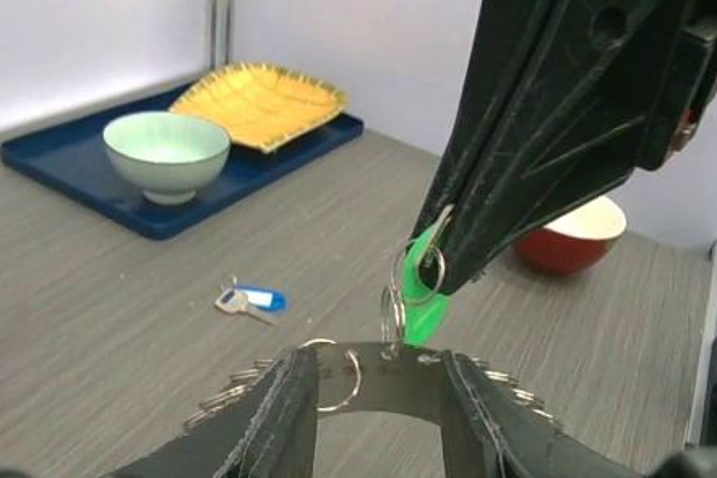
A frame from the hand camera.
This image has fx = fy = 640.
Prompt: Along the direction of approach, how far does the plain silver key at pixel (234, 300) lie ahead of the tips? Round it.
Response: 9 inches

